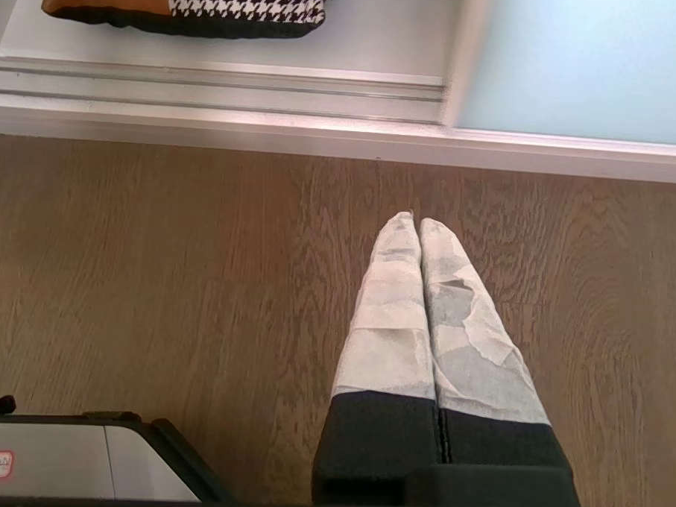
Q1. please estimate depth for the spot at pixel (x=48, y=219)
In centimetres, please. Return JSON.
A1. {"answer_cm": 77.3}

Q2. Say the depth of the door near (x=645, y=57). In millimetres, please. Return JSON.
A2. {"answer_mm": 517}

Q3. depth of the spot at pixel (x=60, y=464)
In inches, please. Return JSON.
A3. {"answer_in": 16.8}

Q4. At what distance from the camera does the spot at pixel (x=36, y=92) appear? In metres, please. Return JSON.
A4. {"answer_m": 0.768}

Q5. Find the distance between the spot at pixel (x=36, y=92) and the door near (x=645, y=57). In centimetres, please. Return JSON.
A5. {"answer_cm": 84.6}

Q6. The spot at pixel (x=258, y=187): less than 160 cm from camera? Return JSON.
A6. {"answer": true}

